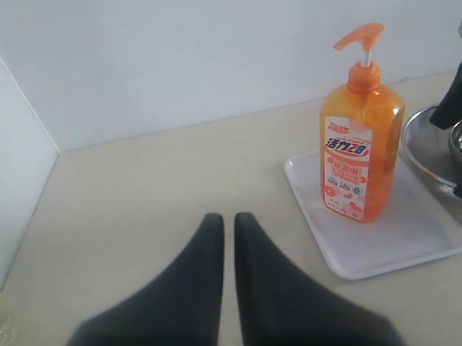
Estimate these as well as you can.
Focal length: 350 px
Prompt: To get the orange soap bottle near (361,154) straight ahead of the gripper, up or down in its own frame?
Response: You'd move down.

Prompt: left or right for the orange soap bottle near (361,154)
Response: Should be right.

